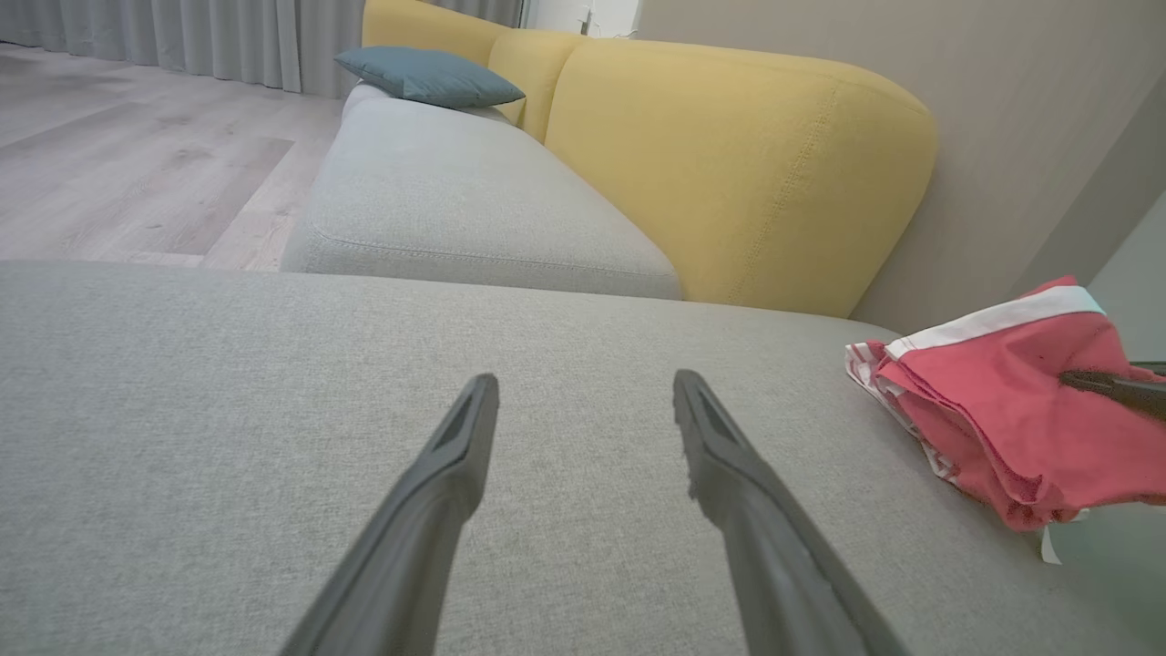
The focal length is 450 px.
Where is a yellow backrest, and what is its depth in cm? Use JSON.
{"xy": [729, 164], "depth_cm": 69.3}
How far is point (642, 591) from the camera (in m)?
0.194
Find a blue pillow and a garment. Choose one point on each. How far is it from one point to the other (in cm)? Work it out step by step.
Blue pillow: pixel (429, 78), depth: about 140.7 cm
Garment: pixel (1001, 400), depth: about 29.7 cm
Difference in the image plane: about 119.2 cm
Depth difference = 140.7 - 29.7 = 111.0 cm
Total distance = sqrt(difference in the image plane^2 + depth difference^2) = sqrt(119.2^2 + 111.0^2) = 162.9 cm
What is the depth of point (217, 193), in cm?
129.3
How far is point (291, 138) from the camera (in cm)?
194.3
